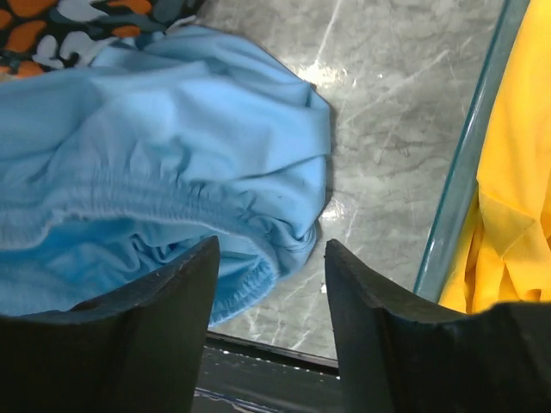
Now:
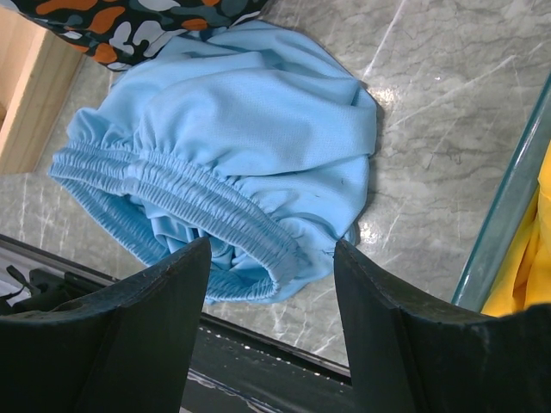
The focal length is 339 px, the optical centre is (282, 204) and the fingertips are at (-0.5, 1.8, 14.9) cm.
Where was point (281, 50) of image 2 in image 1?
[224, 57]
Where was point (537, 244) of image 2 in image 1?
[482, 232]
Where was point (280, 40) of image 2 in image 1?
[221, 46]
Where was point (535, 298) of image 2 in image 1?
[483, 283]
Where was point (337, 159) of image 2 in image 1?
[298, 160]
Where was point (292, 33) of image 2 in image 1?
[233, 39]
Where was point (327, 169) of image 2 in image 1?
[288, 171]
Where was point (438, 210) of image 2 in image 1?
[393, 202]
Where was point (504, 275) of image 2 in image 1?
[456, 260]
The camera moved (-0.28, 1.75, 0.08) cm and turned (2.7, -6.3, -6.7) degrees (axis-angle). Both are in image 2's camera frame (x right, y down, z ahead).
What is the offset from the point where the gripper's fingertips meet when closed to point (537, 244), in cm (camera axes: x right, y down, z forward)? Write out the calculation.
In image 1: (482, 232)
Lens distortion: small
With the camera's turn undone = (482, 232) rotated by (-2.7, 6.3, 6.7) degrees = (531, 278)
Disparity in y = 278 − 244 = 34 px
Pixels from centre = 278 − 204 = 74 px
Depth = (focal length × move down − pixels from centre × move ahead) ÷ disparity = (339 × 1.75 − 74 × 0.08) ÷ 34 = (593.25 − 5.92) ÷ 34 = 587.33 ÷ 34 = 17.3 cm
Right of the camera ≈ 13.2 cm
Down from the camera ≈ 2.1 cm
From the fingertips = (right, down, depth) − fingertips = (13.2, 2.1, 17.3) − (-0.5, 1.8, 14.9) = (13.7, 0.3, 2.4) cm
If I closed now, would that point be between the fingertips? no
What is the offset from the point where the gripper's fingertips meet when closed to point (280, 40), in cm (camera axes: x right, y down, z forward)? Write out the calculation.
In image 1: (221, 46)
Lens distortion: small
With the camera's turn undone = (221, 46) rotated by (-2.7, 6.3, 6.7) degrees = (277, 63)
Disparity in y = 63 − 40 = 23 px
Pixels from centre = 63 − 204 = -141 px
Depth = (focal length × move down − pixels from centre × move ahead) ÷ disparity = (339 × 1.75 − (-141) × 0.08) ÷ 23 = (593.25 − (-11.28)) ÷ 23 = 604.53 ÷ 23 = 26.3 cm
Right of the camera ≈ -0.2 cm
Down from the camera ≈ -12.9 cm
From the fingertips = (right, down, depth) − fingertips = (-0.2, -12.9, 26.3) − (-0.5, 1.8, 14.9) = (0.3, -14.7, 11.4) cm
If I closed now, would that point be between the fingertips? no
